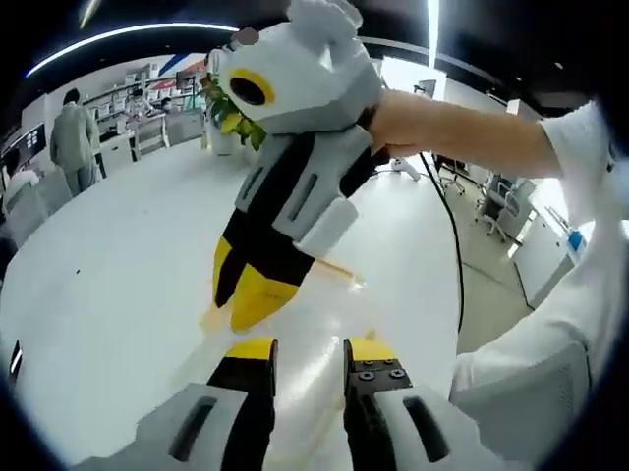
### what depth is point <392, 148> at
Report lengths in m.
0.14 m

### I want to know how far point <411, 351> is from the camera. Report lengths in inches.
8 in

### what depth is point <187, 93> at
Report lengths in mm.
2684 mm

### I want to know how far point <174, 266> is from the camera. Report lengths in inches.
10 in

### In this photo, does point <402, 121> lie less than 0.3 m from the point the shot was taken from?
yes

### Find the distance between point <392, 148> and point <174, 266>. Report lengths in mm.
311 mm

